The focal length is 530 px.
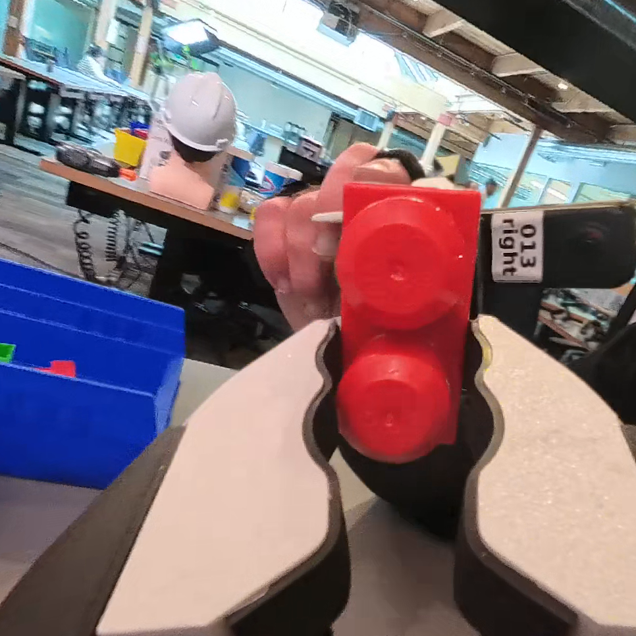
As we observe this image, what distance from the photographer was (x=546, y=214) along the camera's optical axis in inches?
10.93

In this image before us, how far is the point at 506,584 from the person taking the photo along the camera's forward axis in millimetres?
61

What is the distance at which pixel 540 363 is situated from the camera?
102 mm

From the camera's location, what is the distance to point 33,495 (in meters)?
0.434

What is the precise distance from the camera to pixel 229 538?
7.3cm

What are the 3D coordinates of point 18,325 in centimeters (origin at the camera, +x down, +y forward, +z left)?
(1.4, 60.1, 29.3)

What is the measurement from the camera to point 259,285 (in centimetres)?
242.2

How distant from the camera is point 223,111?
1.683 meters

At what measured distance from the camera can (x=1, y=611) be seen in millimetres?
68

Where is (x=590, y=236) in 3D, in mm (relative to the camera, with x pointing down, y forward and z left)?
(-43, 265, -146)

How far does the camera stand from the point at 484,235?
0.301 metres
